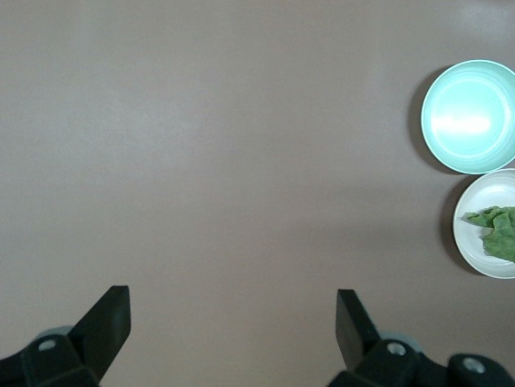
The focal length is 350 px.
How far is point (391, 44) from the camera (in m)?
0.62
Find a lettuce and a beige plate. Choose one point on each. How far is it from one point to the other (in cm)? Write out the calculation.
Lettuce: pixel (512, 233), depth ≈ 62.9 cm
Beige plate: pixel (474, 246), depth ≈ 63.9 cm
Gap across the image ≈ 6.8 cm
Depth gap = 63.9 - 62.9 = 1.0 cm
Total distance = √(gap across the image² + depth gap²) = √(6.8² + 1.0²) = 6.9 cm
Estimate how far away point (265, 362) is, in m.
0.65
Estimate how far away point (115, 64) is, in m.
0.62
